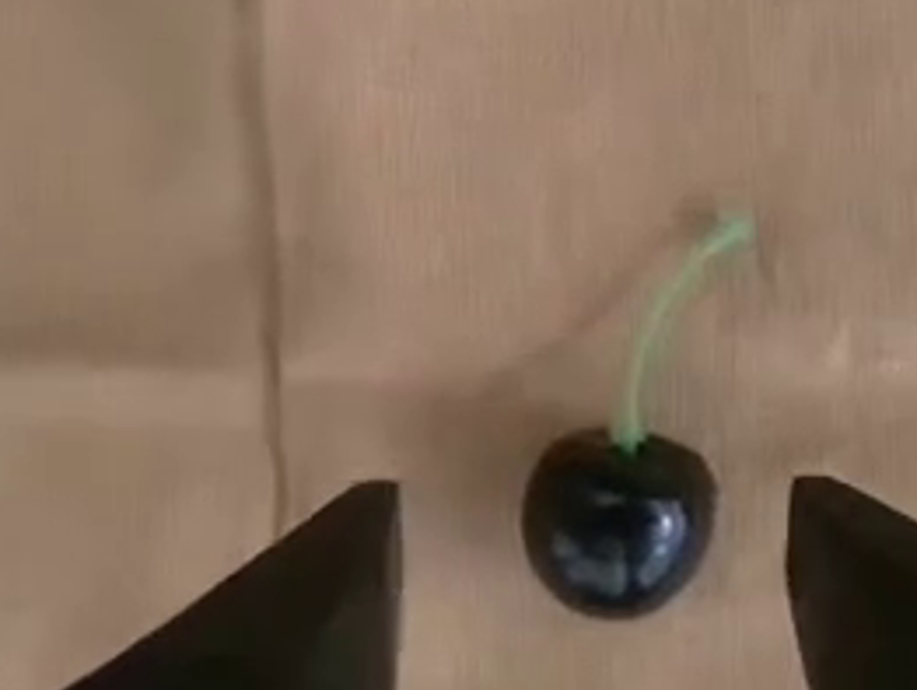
4cm: is the dark cherry wider than that?

no

Depth estimate for the dark cherry, please.

14.5cm

